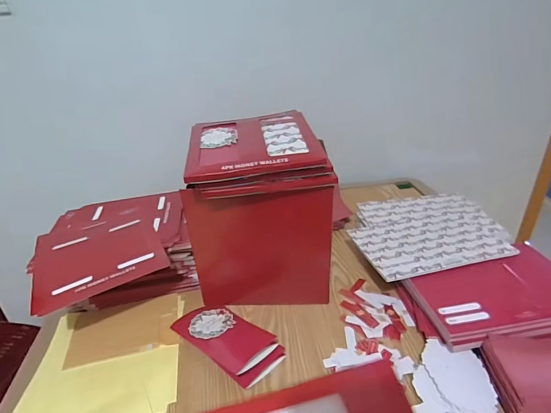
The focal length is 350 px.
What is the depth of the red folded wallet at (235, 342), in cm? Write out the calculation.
Endpoints: (194, 309), (270, 372)
Actual size: about 15.6 cm
Size in the image = sqrt((270 - 194)^2 + (372 - 309)^2) = 99 px
Depth = focal length * actual size / size in the image = 350 * 15.6 / 99 = 55.2 cm
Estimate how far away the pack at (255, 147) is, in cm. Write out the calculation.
Endpoints: (183, 176), (327, 156)
Actual size: about 22.5 cm
Size in the image = sqrt((327 - 183)^2 + (176 - 156)^2) = 145 px
Depth = focal length * actual size / size in the image = 350 * 22.5 / 145 = 54.3 cm
